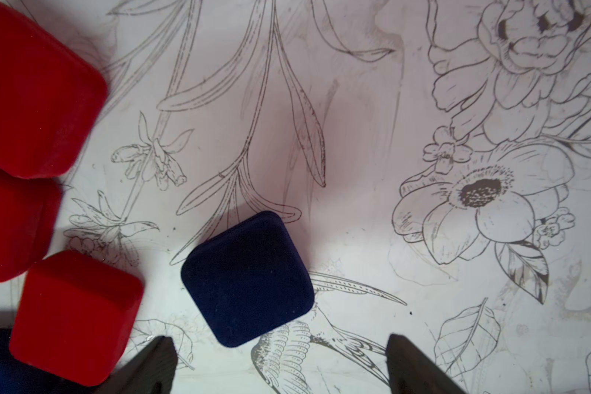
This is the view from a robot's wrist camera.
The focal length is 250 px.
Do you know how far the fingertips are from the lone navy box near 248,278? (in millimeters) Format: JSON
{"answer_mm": 40}
